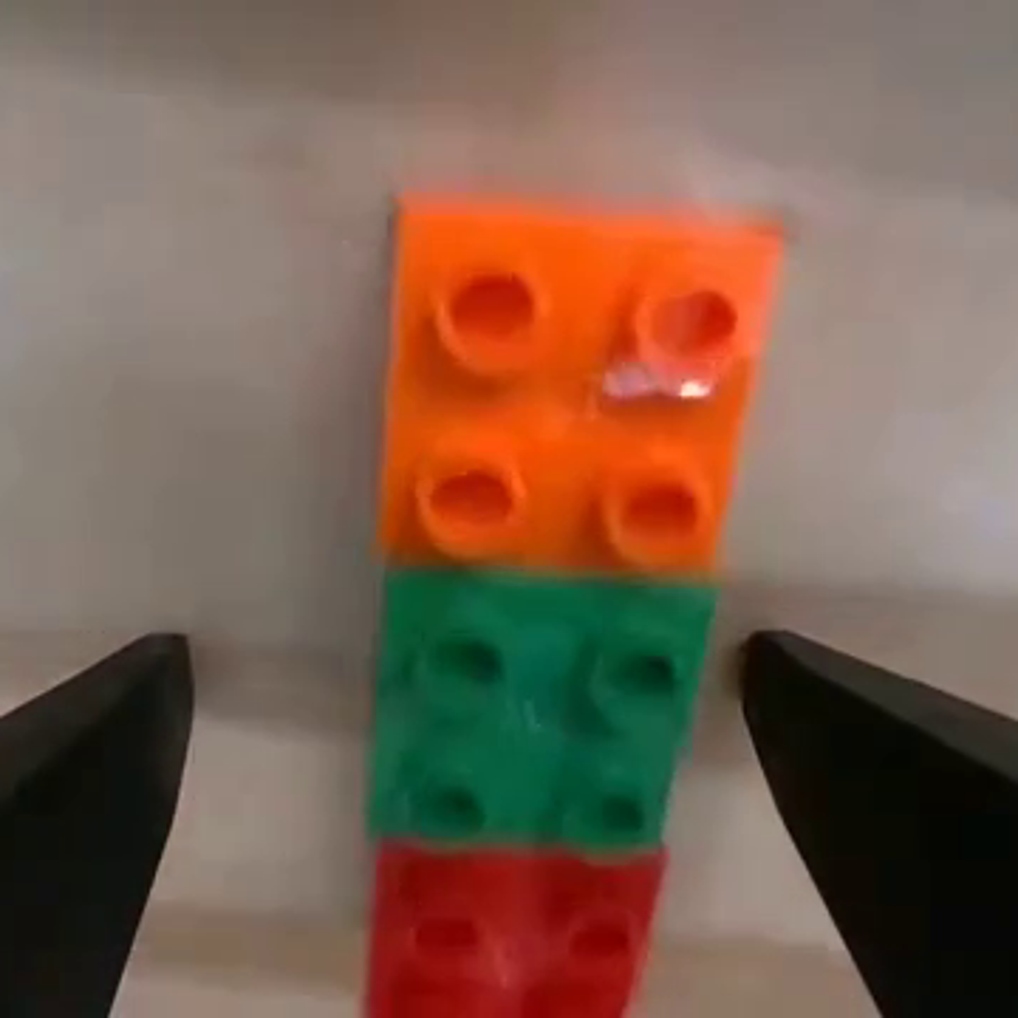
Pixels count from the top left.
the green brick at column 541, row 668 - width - 3.0cm
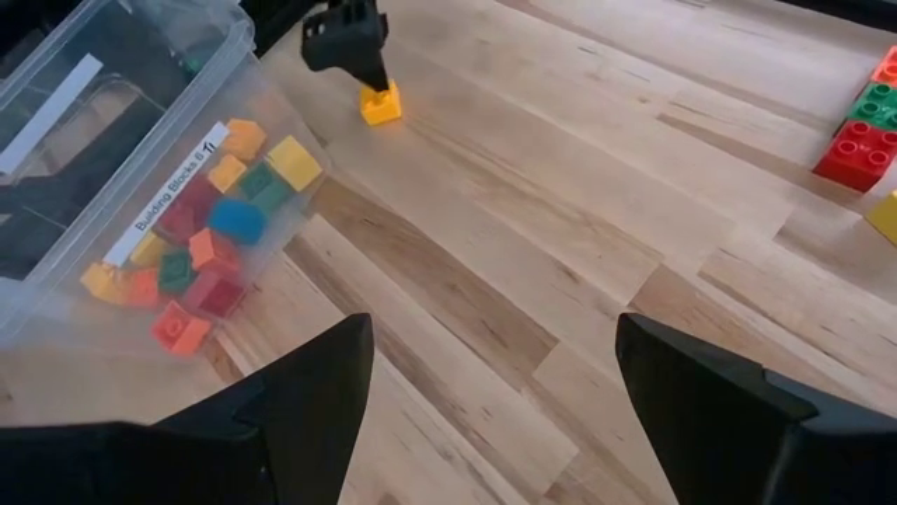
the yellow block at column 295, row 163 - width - 2.9cm
